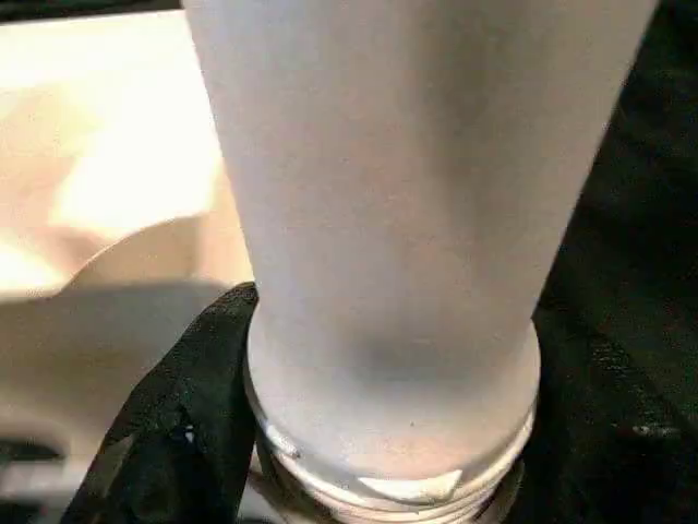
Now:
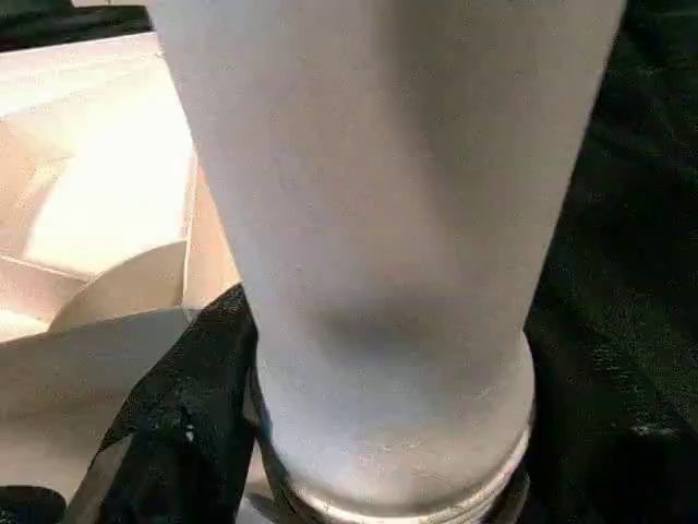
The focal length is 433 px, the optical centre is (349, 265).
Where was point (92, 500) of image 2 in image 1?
on the gripper
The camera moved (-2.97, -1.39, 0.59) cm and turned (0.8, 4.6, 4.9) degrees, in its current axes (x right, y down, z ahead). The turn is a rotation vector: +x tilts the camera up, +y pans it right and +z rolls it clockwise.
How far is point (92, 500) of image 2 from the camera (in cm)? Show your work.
Match in image 1: it moves with the camera, so can't triangulate
Depth by eye ≈ 5.7 cm
